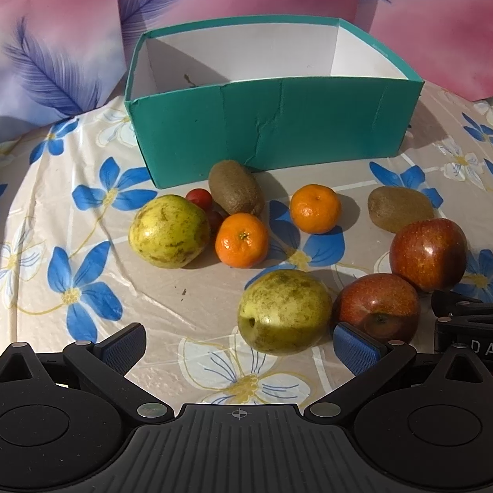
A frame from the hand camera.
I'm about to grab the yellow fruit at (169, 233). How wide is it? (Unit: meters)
It's about 0.057 m across.
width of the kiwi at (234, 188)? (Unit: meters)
My estimate is 0.038 m.
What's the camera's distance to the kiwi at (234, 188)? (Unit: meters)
Its depth is about 0.240 m.
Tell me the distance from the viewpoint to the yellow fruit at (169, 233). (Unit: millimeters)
That's 205 mm.
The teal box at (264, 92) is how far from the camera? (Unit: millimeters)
Depth: 206 mm.
